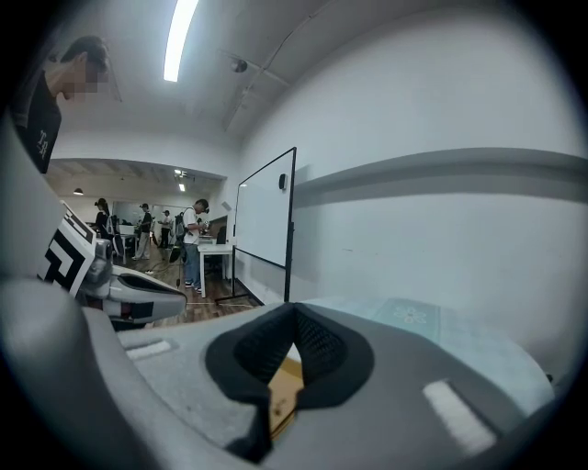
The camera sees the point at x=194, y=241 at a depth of 2.0 m.
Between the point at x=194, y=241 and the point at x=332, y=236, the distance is 2.2 m.
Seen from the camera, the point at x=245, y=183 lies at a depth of 1.7 m.
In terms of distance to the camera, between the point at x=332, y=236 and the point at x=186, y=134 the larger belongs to the point at x=186, y=134.
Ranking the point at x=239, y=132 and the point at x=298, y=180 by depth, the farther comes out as the point at x=239, y=132.
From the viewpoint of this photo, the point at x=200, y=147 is 2.1 m away.
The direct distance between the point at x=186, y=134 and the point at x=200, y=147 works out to 0.4 m.
